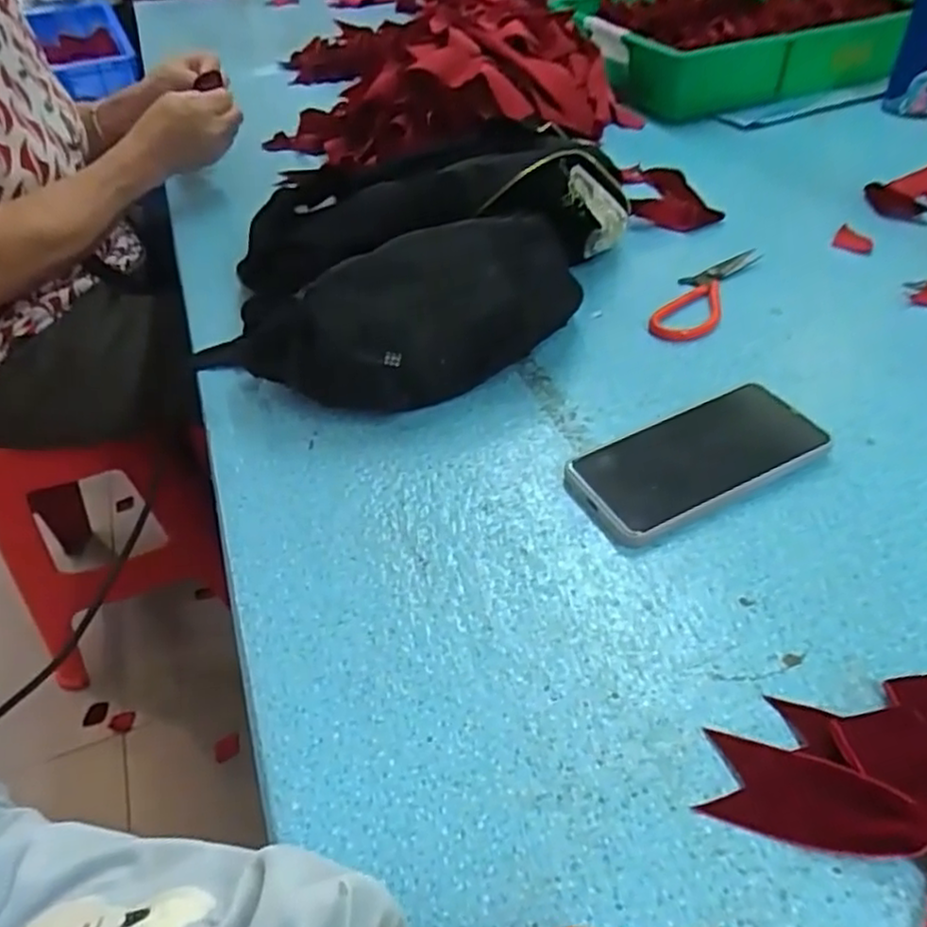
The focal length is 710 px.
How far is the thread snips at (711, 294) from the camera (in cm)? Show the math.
Opposite edges: (746, 250), (675, 342)
Physical size across the line of sight ≈ 10.1 cm
Size in the image = √((746 - 675)² + (342 - 250)²) = 116 px
Distance from the camera = focal length × physical size / size in the image = 710 × 10.1 / 116 = 61.8 cm
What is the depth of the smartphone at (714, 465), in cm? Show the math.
Opposite edges: (591, 515), (798, 411)
Physical size across the line of sight ≈ 15.1 cm
Size in the image = √((798 - 591)² + (515 - 411)²) = 232 px
Distance from the camera = focal length × physical size / size in the image = 710 × 15.1 / 232 = 46.2 cm
